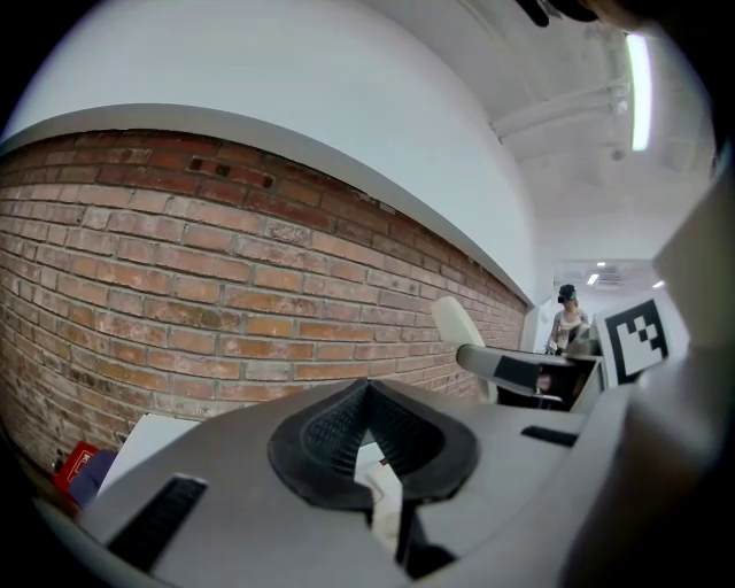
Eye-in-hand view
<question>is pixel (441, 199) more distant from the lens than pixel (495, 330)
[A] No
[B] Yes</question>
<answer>A</answer>
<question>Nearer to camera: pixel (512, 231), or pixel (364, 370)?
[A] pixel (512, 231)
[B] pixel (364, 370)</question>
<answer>B</answer>
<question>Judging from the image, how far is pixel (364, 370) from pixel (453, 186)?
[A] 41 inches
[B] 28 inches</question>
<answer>B</answer>
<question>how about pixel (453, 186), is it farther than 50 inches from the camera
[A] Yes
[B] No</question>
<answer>B</answer>
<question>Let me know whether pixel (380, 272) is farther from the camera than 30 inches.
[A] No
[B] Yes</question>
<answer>A</answer>
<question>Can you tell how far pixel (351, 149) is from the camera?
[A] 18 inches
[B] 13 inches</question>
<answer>B</answer>
